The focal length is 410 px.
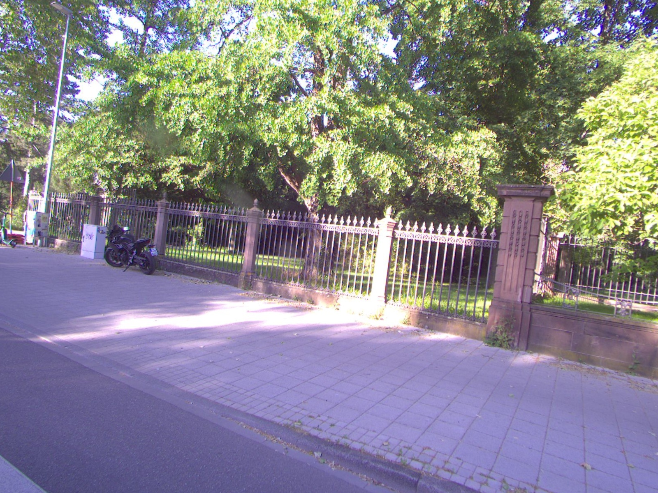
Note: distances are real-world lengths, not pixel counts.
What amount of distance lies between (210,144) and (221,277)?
3282 mm

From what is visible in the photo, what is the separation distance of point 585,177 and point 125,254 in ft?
35.7

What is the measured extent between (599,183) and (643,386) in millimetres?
2759

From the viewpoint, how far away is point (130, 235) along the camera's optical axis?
11.2m

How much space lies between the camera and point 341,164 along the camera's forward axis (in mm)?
8440

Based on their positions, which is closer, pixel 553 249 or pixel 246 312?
pixel 246 312

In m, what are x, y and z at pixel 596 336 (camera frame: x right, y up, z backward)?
(4.24, -1.38, -6.33)

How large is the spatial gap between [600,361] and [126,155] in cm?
1698

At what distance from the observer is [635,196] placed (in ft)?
16.6

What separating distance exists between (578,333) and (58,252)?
1561cm

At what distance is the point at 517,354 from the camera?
6.51 metres

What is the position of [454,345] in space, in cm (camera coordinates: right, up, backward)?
(209, -159, -671)

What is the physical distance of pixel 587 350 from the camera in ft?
20.9

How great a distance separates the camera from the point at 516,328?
6796 millimetres

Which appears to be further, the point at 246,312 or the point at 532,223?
the point at 246,312

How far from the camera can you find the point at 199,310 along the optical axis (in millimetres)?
7669

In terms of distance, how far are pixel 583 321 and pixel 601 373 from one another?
2.78ft

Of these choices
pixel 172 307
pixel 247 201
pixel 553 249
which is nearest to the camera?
pixel 172 307

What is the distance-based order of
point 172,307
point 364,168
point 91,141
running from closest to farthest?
1. point 172,307
2. point 364,168
3. point 91,141

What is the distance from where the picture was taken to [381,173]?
8.68m

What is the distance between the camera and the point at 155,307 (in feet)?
24.9

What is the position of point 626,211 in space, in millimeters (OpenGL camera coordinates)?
(3749, 427, -5068)

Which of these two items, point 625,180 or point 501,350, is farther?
point 501,350
